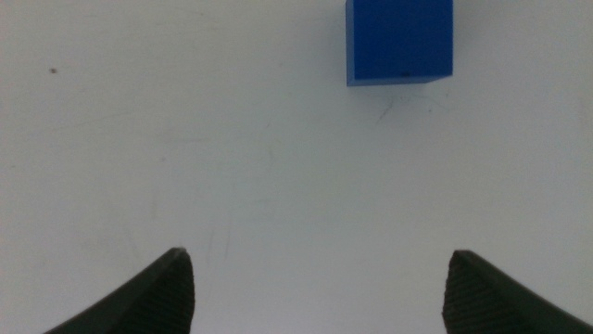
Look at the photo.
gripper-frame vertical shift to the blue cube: 0.065 meters up
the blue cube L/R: Right
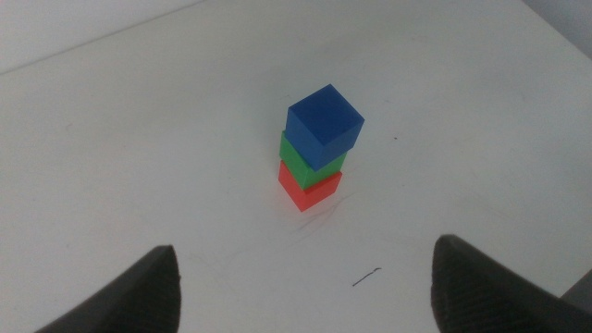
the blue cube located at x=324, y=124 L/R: Right
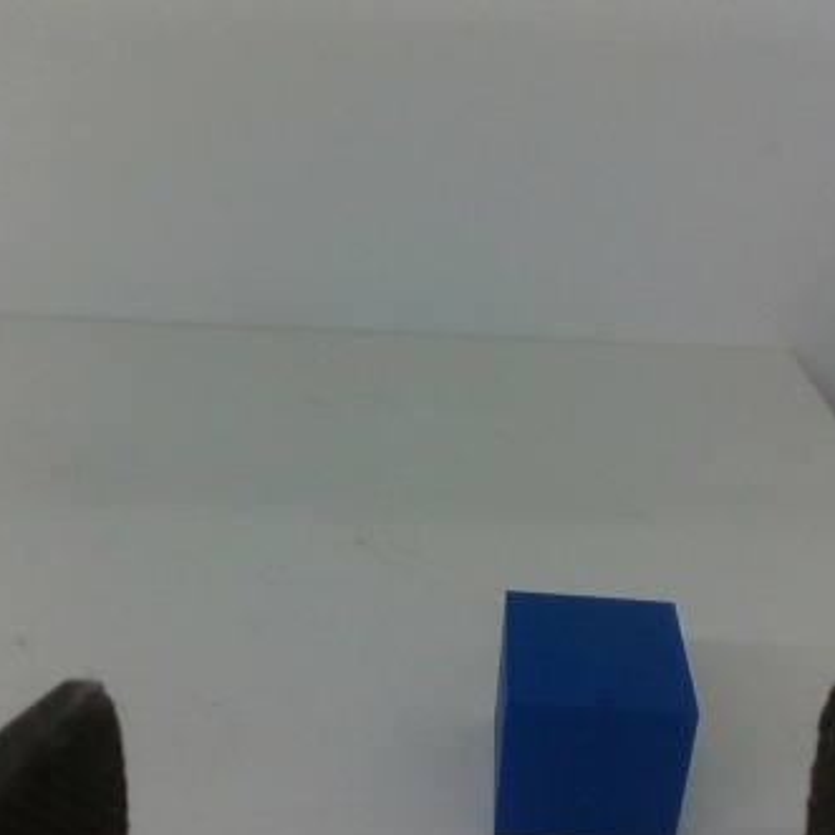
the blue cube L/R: Right
